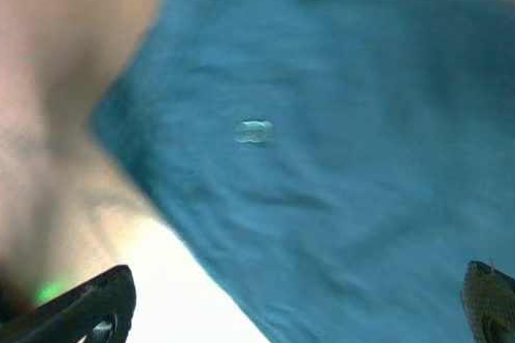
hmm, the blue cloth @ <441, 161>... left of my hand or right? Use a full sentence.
With respect to the fingers, the blue cloth @ <441, 161> is located on the right.

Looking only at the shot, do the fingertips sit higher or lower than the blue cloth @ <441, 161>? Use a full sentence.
The fingertips are lower in the shot.

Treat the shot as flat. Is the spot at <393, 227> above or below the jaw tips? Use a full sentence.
The spot at <393, 227> appears above the jaw tips in the shot.

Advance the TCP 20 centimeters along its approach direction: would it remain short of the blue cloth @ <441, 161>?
no

